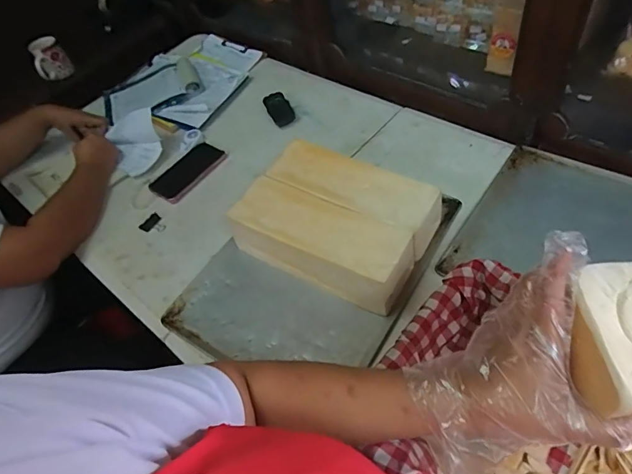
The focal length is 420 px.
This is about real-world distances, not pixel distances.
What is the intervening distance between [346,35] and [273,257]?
672 mm

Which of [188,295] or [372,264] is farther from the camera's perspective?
[188,295]

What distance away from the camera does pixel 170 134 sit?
97.3 cm

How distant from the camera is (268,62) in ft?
3.53

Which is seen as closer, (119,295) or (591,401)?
(591,401)

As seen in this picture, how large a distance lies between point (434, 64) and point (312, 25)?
1.112 feet

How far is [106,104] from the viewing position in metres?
1.04

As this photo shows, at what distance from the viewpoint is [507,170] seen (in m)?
0.76

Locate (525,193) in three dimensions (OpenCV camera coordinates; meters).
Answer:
(0.368, -0.076, 0.720)

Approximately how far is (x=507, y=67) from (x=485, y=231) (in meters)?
0.32

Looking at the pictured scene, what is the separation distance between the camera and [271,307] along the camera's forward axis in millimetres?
683

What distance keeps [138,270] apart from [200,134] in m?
0.36

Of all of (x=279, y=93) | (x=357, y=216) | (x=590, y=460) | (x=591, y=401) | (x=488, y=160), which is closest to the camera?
(x=591, y=401)

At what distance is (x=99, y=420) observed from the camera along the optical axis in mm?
221

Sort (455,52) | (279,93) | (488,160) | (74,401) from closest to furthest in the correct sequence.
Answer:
(74,401), (488,160), (455,52), (279,93)

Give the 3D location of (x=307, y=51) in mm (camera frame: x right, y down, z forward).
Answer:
(-21, -490, 1103)

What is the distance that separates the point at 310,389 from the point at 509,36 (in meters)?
0.68

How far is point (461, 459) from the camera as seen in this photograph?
0.32m

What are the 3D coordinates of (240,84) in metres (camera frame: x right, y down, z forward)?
(-0.181, -0.372, 1.028)

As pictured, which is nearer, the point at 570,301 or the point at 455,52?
the point at 570,301

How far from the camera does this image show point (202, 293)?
0.70 meters

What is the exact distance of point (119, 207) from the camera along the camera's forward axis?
0.86 meters

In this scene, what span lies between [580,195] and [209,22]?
3.220 feet
